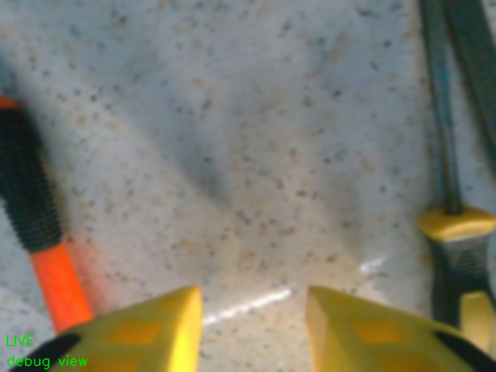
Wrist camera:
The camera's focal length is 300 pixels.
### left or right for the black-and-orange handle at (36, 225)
left

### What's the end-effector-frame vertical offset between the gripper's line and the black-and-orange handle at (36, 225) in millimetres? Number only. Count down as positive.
-22

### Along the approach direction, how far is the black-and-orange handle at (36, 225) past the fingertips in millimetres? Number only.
9

